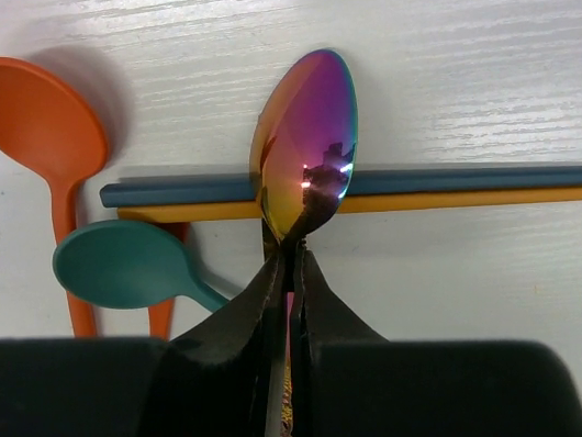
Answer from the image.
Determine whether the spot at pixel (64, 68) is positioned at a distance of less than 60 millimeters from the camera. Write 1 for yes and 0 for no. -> 0
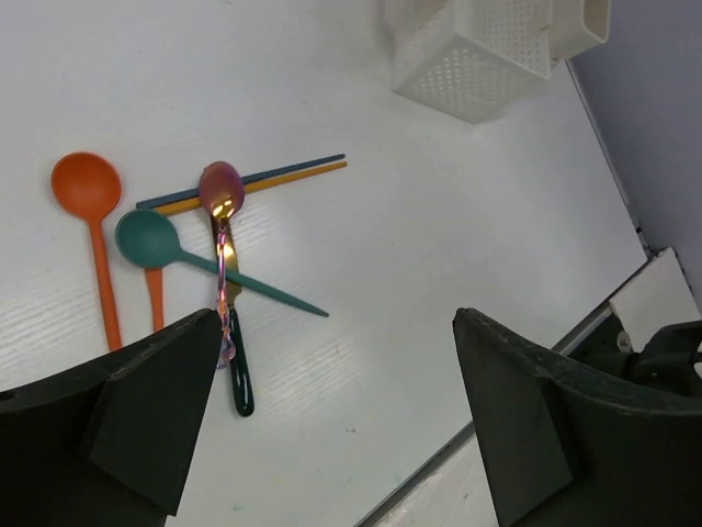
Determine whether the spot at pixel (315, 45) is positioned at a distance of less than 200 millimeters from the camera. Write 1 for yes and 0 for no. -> 0
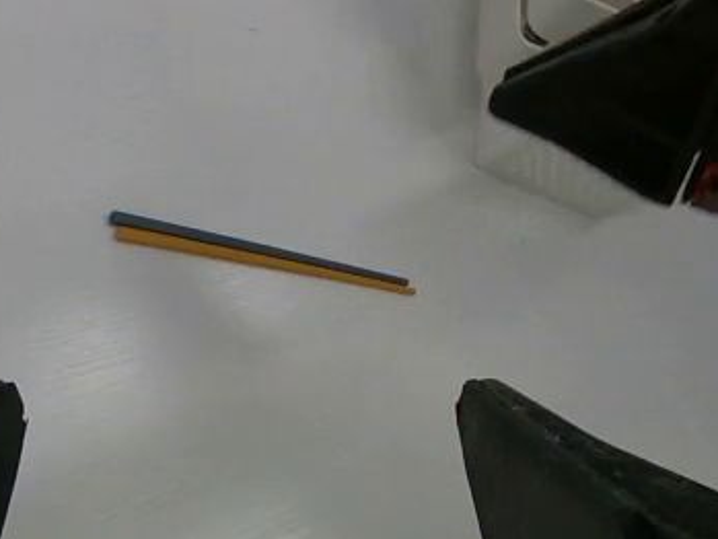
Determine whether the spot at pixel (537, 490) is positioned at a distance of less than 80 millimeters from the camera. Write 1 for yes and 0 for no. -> 0
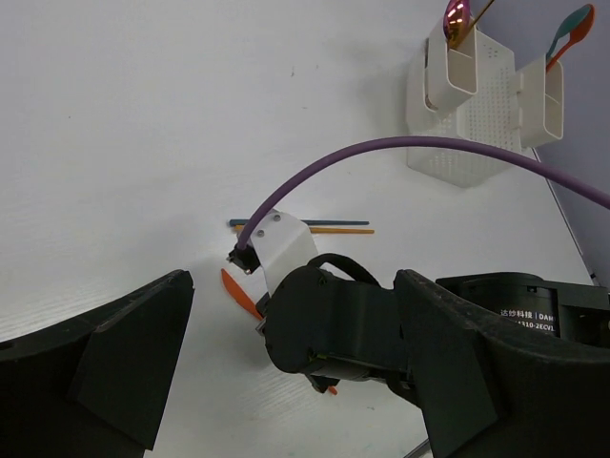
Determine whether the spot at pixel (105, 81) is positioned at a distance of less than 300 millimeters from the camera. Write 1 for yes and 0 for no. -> 0
